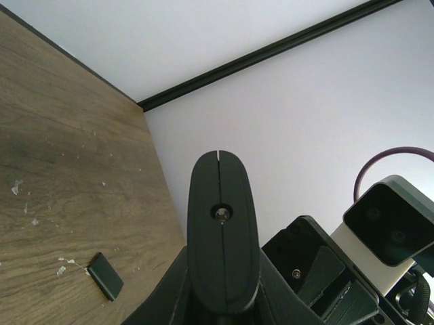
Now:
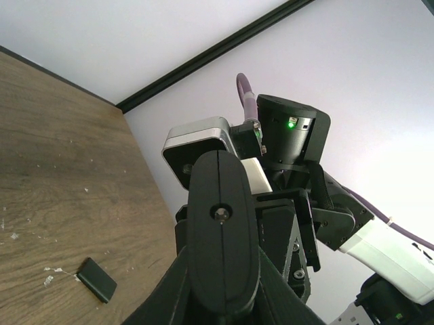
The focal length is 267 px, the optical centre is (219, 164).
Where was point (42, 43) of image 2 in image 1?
[80, 35]
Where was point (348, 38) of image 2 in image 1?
[375, 66]
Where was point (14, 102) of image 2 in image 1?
[48, 89]
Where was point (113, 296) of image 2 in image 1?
[119, 295]
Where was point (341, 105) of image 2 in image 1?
[361, 131]
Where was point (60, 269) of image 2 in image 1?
[73, 261]
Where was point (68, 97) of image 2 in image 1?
[96, 90]
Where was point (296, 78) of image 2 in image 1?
[319, 99]
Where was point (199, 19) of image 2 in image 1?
[232, 30]
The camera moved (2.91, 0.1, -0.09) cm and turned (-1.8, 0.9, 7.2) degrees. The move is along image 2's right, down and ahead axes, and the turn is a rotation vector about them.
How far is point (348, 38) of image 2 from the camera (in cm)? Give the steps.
Match in image 1: (375, 66)
Lens distortion: small
Corrected for the turn = (375, 66) rotated by (1.8, -0.9, -7.2) degrees = (357, 39)
Disparity in x = 357 − 348 = 9 px, too small to triangulate
Depth by eye ≈ 77.9 cm
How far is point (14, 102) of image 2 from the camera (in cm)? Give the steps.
Match in image 1: (48, 89)
Lens distortion: small
Corrected for the turn = (48, 89) rotated by (1.8, -0.9, -7.2) degrees = (32, 102)
Disparity in x = 32 − 14 = 18 px
Pixels from centre = 32 − 219 = -187 px
Depth = (focal length × move right − pixels from centre × move ahead) ÷ disparity = (267 × 2.91 − (-187) × (-0.09)) ÷ 18 = (776.97 − 16.83) ÷ 18 = 760.14 ÷ 18 = 42.2 cm
